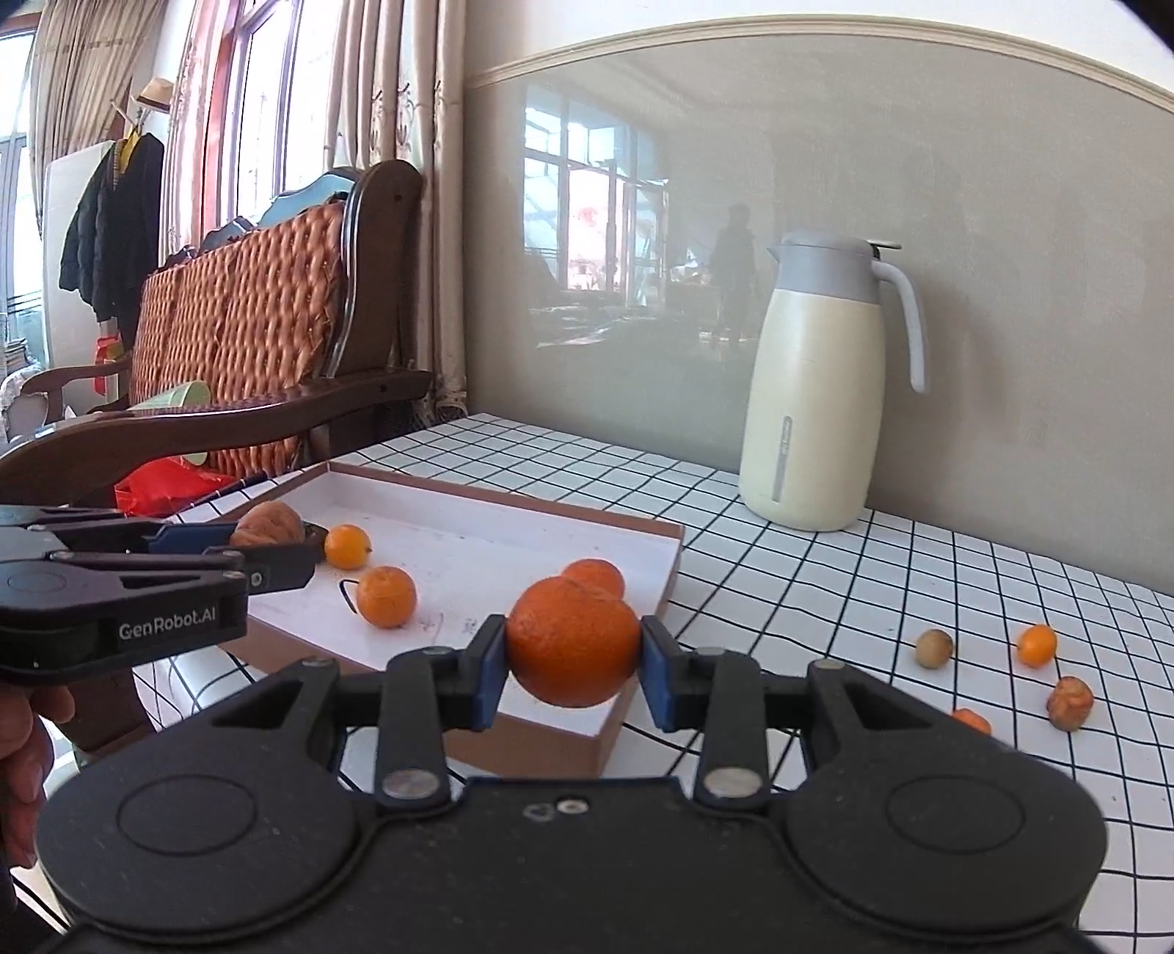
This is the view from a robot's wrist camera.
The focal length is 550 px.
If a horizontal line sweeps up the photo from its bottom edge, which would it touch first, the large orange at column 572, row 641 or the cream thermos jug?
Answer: the large orange
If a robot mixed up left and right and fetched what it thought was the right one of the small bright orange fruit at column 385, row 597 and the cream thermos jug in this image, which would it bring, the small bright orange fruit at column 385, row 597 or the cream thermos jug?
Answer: the small bright orange fruit
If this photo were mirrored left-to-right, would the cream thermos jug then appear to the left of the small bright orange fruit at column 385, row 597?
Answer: yes
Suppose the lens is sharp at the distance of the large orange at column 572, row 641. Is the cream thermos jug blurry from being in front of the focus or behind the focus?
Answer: behind the focus
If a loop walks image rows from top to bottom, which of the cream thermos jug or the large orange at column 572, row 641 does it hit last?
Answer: the large orange
